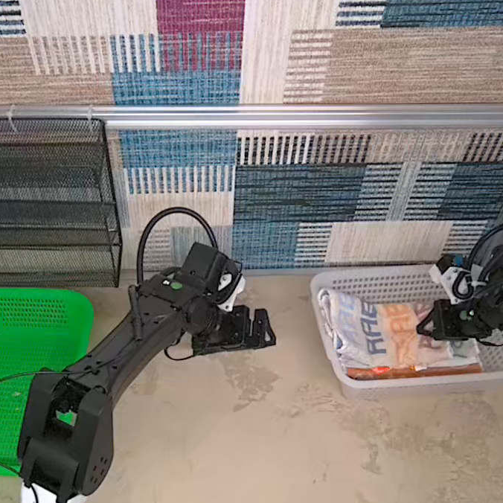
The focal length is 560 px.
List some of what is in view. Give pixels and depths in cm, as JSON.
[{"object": "black wire mesh shelf", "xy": [57, 222], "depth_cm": 115.6}]
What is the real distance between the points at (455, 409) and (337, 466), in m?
0.256
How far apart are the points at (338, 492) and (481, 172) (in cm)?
66.9
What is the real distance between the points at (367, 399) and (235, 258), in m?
0.421
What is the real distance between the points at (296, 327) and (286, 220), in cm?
22.6
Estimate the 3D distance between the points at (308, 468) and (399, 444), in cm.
16.8
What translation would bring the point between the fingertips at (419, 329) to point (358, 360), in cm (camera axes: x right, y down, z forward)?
-12.5, 5.5, -4.5
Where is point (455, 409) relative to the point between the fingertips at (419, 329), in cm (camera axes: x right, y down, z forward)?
5.7, 14.5, -2.1
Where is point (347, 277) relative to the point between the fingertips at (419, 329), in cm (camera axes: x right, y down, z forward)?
-12.1, -9.8, 4.4
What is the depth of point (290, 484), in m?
0.932
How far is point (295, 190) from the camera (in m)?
1.118
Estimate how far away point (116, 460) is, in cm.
95.7
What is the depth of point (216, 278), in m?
0.832
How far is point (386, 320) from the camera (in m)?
1.050
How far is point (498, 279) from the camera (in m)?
0.801
